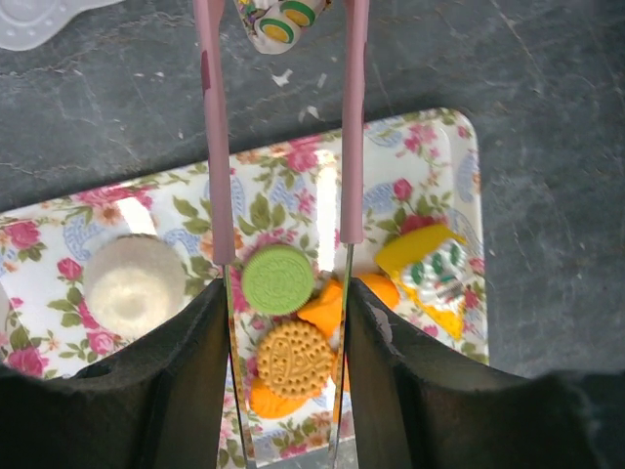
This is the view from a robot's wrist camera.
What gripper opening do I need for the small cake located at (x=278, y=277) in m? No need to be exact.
0.04 m
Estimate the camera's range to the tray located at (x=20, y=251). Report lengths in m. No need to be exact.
0.23 m
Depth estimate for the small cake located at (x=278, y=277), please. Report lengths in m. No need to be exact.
0.26 m
